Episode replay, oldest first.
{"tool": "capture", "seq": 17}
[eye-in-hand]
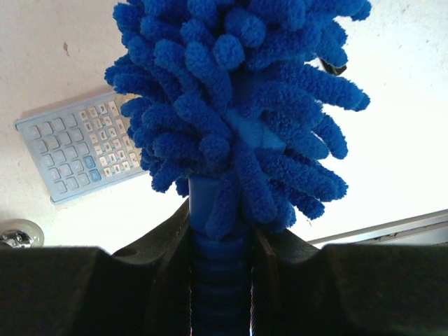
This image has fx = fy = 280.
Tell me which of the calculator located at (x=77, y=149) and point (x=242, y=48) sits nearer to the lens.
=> Point (x=242, y=48) is closest.
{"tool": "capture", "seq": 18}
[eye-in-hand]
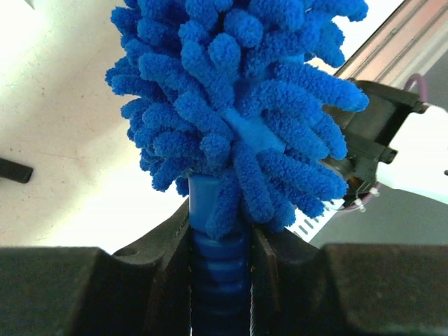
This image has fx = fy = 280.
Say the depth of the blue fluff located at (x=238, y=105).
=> Approximately 8.7 cm.
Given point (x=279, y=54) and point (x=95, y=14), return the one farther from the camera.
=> Point (x=95, y=14) lies farther out.
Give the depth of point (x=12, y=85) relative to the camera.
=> Depth: 32.0 cm.
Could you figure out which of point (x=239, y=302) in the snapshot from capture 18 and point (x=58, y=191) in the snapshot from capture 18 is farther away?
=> Point (x=58, y=191) in the snapshot from capture 18 is the more distant one.
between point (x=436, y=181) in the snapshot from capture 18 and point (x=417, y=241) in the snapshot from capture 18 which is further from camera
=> Point (x=417, y=241) in the snapshot from capture 18 is further away.
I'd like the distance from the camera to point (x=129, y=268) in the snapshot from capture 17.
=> It's 4.3 cm away.
